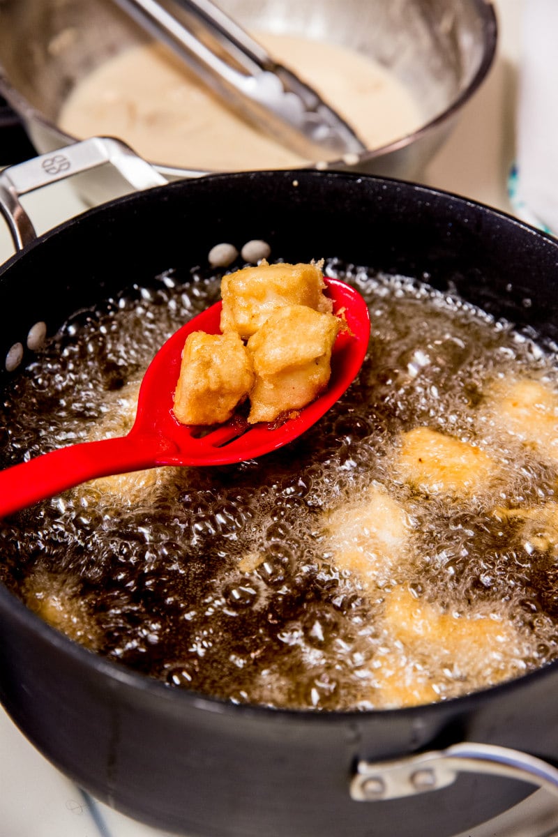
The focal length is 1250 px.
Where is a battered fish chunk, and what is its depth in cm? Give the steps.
Pixel: (455, 639)
Opposite edges: (385, 614), (524, 664)
Size in pixels = √((524 - 385)² + (664 - 614)²) = 148 px
True size ≈ 5.6 cm
Distance = focal length · true size / size in pixels = 1250 · 5.6 / 148 = 47.3 cm
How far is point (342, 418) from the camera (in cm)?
55.3
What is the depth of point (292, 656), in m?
0.47
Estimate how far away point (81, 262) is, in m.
0.56
